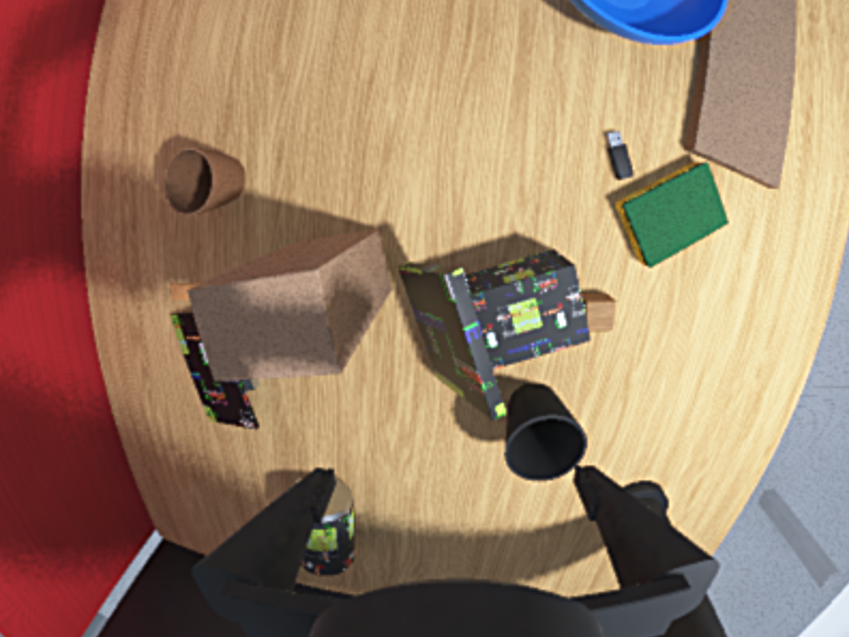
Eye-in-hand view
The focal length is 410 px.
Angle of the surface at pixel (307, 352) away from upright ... 90 degrees
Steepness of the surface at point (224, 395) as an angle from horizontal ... 15 degrees
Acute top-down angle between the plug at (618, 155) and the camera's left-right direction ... 71 degrees
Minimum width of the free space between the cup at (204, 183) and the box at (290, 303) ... 6.5 cm
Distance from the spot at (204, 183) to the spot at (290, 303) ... 22.9 cm
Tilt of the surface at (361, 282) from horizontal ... 90 degrees
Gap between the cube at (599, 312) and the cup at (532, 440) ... 6.4 cm
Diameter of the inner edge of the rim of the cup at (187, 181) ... 5.2 cm
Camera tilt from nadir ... 20 degrees
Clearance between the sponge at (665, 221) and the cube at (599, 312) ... 4.1 cm
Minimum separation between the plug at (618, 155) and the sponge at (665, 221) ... 1.4 cm
